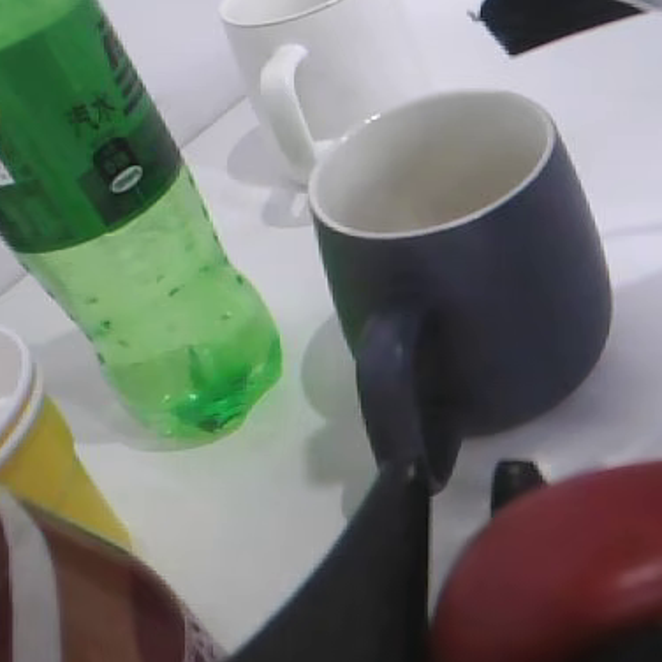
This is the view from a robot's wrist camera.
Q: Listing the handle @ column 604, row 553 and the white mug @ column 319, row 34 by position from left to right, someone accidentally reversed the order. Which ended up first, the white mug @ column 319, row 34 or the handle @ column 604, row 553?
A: The handle.
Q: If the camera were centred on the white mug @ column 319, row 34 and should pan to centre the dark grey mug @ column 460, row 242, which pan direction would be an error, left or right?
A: Left.
